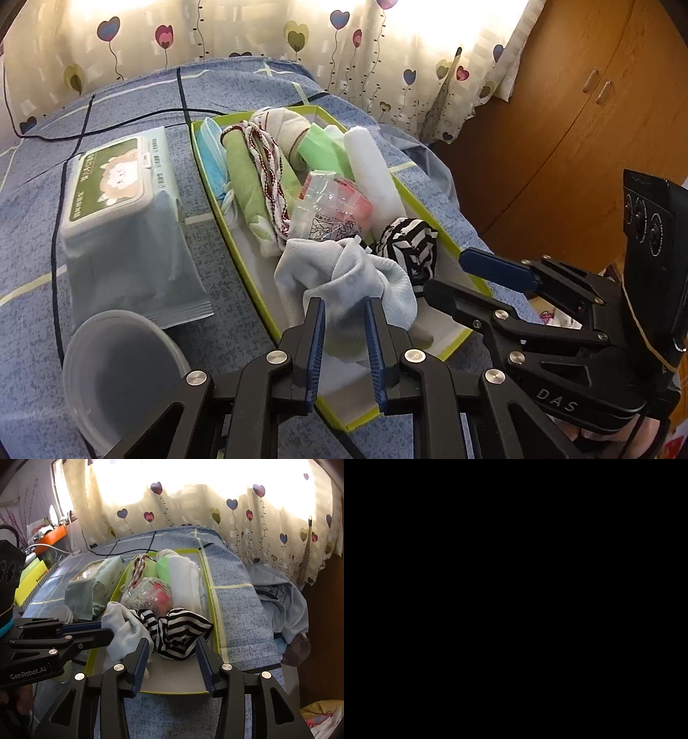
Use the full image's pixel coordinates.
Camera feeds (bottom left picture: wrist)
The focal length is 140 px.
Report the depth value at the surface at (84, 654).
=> 17.2 centimeters, roughly.
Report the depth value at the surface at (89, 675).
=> 12.6 centimeters, roughly.
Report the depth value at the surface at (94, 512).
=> 45.0 centimeters, roughly.
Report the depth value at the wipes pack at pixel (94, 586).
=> 20.2 centimeters, roughly.
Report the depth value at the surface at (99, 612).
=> 21.9 centimeters, roughly.
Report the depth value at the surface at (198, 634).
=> 14.8 centimeters, roughly.
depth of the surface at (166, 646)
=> About 14.5 centimeters.
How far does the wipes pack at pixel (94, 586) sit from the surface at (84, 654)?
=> About 11.5 centimeters.
